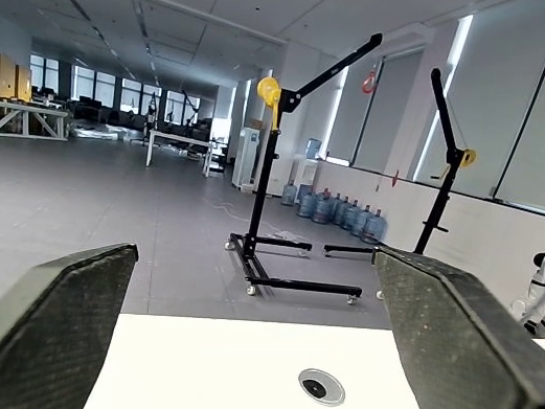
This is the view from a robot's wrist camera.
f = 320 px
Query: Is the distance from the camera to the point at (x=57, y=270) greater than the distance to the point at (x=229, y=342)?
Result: no
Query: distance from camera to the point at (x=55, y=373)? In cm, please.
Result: approximately 5.7 centimeters
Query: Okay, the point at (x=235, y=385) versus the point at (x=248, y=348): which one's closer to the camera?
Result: the point at (x=235, y=385)
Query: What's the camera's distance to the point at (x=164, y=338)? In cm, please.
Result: approximately 39.4 centimeters
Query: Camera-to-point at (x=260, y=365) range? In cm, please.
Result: approximately 38.9 centimeters
